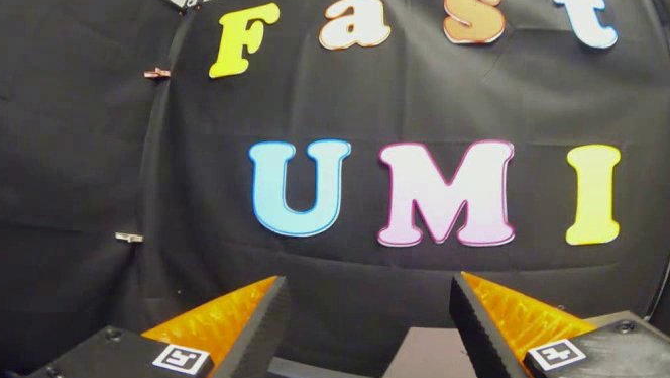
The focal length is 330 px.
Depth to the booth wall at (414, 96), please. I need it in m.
0.836

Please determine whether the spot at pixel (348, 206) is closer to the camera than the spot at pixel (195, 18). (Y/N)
Y

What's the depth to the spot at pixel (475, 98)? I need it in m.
0.777

